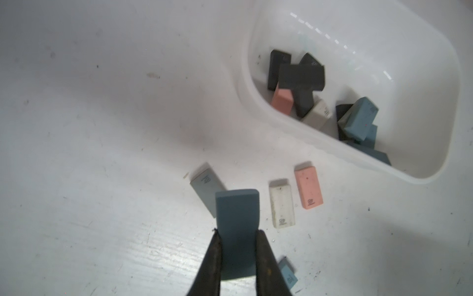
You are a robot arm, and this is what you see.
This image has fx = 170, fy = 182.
Would taping a card over the right half of the image leave the blue eraser at pixel [355, 122] mostly uncovered? Answer: no
Is the blue eraser at pixel [355, 122] closest to the left or right edge of the photo? Answer: right
